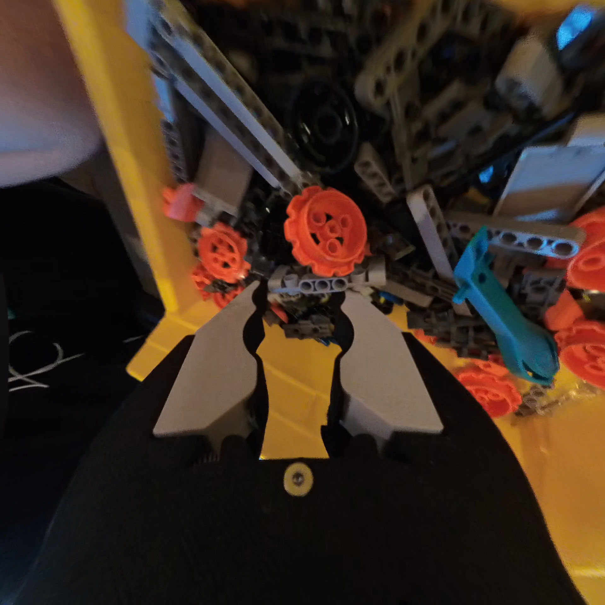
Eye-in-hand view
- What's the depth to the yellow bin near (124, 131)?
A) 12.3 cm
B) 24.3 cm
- A
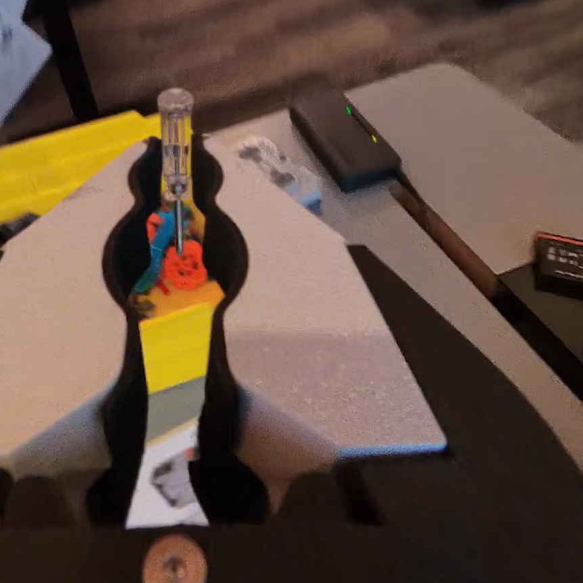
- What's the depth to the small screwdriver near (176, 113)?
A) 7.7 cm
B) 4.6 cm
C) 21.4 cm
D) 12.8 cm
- D
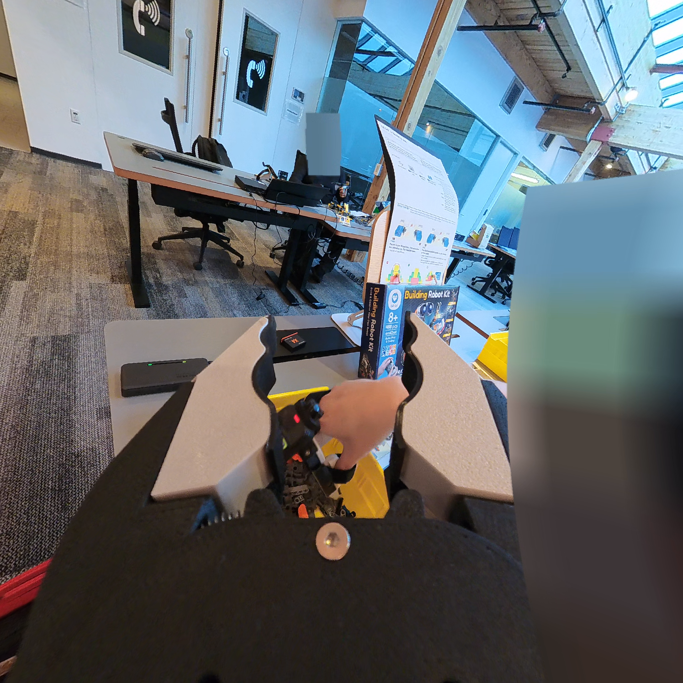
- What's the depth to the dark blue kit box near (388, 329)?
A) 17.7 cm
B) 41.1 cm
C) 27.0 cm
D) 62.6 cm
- D
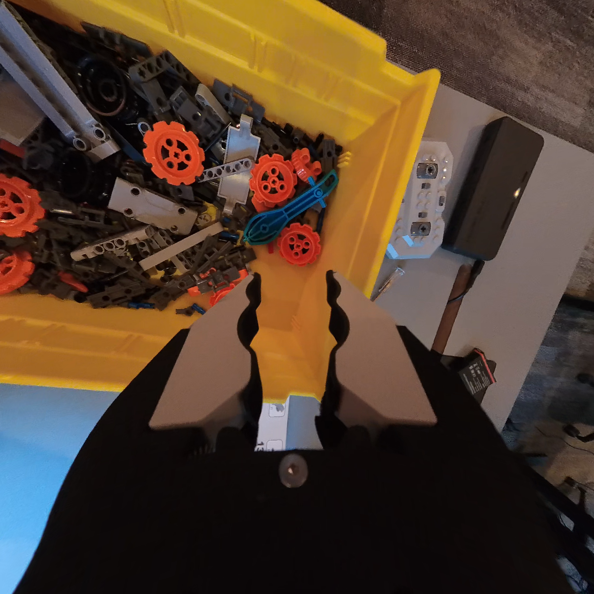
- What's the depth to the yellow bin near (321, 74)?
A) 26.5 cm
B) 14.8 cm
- B
